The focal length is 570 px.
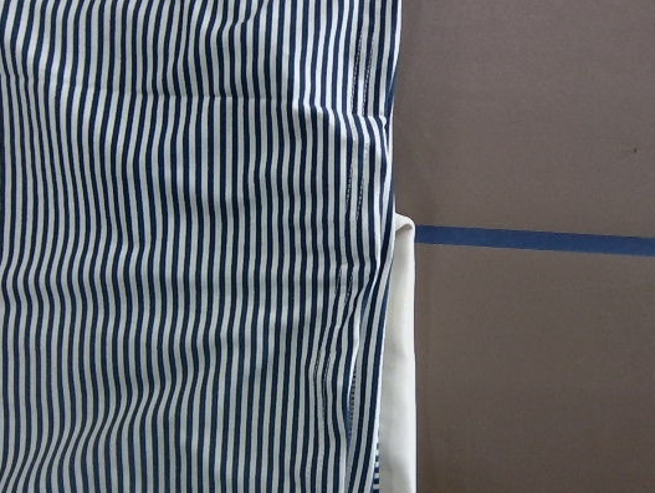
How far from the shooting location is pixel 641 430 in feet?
1.004

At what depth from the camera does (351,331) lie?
0.297m

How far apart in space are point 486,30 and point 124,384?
10.76 inches

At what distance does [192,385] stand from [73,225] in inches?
4.22

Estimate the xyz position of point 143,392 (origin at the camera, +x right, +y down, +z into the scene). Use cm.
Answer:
(-9.8, 7.8, 31.2)

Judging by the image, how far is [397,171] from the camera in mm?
314

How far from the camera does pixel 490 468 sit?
31.1 centimetres

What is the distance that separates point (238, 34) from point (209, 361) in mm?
172

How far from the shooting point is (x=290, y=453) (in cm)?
30.5

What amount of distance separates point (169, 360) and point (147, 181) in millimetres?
95

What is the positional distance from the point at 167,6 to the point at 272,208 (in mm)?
121

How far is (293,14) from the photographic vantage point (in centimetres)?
30.4

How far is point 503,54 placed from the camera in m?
0.309

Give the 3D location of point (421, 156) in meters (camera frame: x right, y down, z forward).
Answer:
(0.052, -0.049, 0.312)

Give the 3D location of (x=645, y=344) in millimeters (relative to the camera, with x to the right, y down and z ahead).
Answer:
(173, 53, 305)

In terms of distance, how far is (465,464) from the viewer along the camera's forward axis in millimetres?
312

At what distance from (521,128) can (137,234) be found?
215 millimetres

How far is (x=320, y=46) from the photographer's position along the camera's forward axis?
30.2cm
